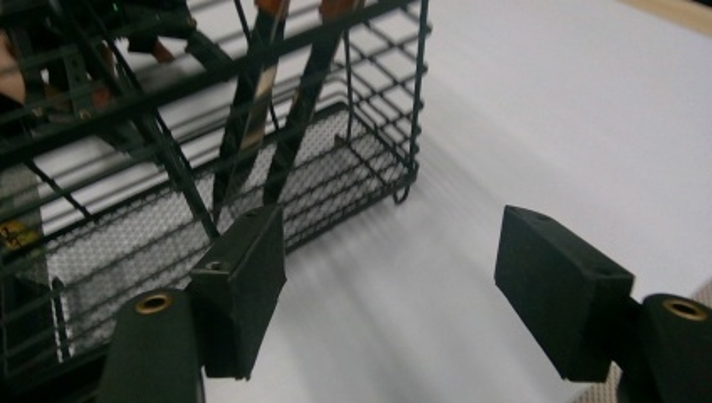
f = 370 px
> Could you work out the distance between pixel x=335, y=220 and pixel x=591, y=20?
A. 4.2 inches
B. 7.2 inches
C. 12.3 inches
C
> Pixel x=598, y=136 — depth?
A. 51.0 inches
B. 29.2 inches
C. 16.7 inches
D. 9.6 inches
D
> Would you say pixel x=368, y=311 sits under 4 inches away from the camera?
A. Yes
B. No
B
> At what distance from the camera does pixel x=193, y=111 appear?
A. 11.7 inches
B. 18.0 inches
A
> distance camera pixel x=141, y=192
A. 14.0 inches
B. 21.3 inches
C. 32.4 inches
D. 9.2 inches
D
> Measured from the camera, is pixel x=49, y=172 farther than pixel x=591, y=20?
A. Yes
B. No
B
